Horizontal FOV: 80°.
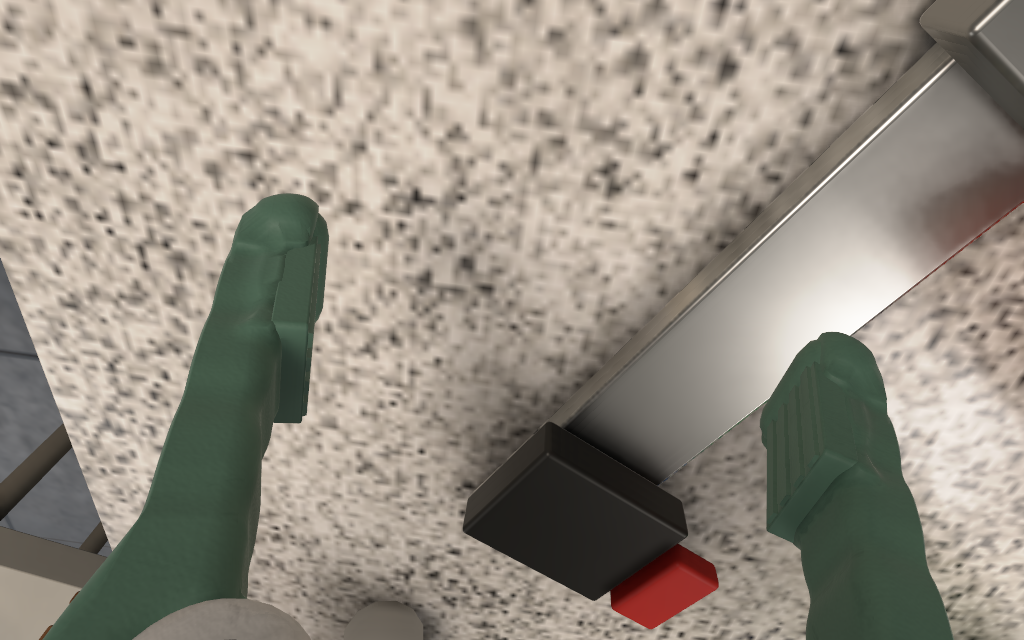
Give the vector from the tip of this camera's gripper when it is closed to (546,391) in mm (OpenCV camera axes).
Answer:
(2, 25, 80)

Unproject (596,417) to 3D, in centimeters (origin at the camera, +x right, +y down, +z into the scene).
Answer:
(2.8, 3.2, 20.4)

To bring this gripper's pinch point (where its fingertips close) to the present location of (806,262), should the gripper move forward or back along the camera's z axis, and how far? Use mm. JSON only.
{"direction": "forward", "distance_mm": 33}

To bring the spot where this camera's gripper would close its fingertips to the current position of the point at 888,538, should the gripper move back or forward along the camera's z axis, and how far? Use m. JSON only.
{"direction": "back", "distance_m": 0.046}

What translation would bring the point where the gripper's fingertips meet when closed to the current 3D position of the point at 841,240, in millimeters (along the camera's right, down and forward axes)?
(78, -21, 29)

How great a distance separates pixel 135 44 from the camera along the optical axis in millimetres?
164

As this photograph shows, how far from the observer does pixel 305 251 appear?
11.3cm

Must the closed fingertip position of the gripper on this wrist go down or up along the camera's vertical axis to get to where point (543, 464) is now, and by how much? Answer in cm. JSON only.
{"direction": "down", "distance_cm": 4.5}

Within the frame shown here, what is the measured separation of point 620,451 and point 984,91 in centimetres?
14.0

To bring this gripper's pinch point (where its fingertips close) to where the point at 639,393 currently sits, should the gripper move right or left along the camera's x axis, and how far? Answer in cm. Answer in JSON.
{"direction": "right", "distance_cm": 3.1}

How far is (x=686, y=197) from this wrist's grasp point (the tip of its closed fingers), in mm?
65

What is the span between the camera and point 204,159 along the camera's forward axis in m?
0.179

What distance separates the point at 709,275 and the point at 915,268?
54 millimetres

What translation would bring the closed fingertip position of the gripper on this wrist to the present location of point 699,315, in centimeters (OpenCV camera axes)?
(4.5, -0.1, 4.5)

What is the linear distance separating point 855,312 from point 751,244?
0.125 feet

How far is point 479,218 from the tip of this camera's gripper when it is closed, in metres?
0.059

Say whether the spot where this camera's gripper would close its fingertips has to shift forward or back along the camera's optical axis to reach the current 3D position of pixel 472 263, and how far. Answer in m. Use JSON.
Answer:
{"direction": "forward", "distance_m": 0.055}

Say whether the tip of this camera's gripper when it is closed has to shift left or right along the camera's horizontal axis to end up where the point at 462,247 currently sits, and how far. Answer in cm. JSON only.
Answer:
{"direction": "left", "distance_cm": 2.5}

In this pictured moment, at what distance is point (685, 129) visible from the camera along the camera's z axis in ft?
0.538

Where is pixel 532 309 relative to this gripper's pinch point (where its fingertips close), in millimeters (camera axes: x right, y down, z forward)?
(-4, -3, 62)
